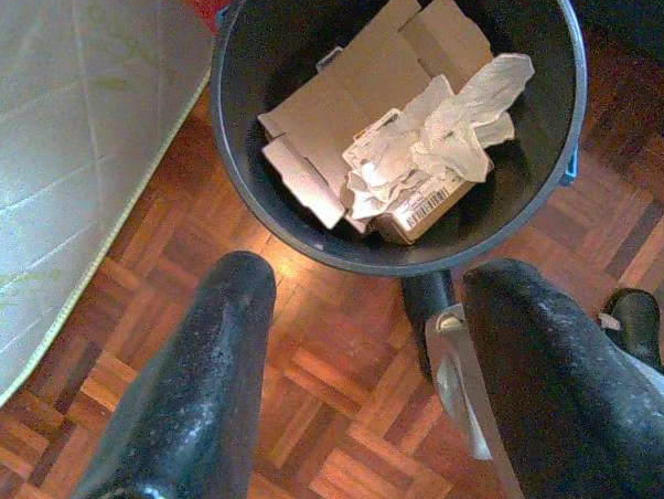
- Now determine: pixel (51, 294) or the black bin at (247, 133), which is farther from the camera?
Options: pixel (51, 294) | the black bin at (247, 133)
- pixel (51, 294)
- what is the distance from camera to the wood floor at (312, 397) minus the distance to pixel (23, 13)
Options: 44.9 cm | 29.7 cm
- 29.7 cm
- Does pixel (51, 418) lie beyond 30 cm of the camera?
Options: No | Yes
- Yes
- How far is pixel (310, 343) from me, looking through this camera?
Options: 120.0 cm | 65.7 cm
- 65.7 cm
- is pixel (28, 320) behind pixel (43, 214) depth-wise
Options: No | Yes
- Yes
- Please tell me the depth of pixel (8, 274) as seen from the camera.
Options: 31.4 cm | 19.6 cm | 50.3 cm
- 50.3 cm
